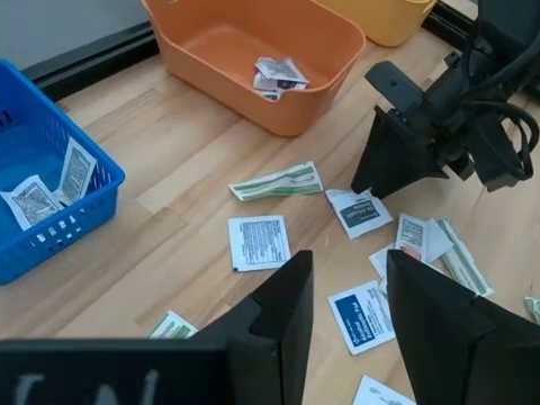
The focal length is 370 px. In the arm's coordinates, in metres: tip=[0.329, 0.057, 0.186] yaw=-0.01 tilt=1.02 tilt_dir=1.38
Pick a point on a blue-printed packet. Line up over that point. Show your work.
Blue-printed packet: pixel (363, 315)
Going straight down, the gripper lands at: (260, 389)
Error right in the image ~ 0.080 m
Error up in the image ~ 0.060 m
Image right, in the arm's axes = (cos(yaw), sin(yaw)) = (cos(-0.01), sin(-0.01)) = (1.000, -0.010)
Image up, in the arm's axes = (-sin(yaw), cos(yaw)) = (0.010, 1.000)
Move = error right * image right + error up * image up = 0.080 * (1.000, -0.010) + 0.060 * (0.010, 1.000) = (0.081, 0.059) m
Goal = tip + move = (0.329, 0.057) + (0.081, 0.059) = (0.410, 0.116) m
Distance to move = sqrt(0.081**2 + 0.059**2) = 0.100 m
Already lined up (within 0.02 m)? 0.100 >= 0.02, so no
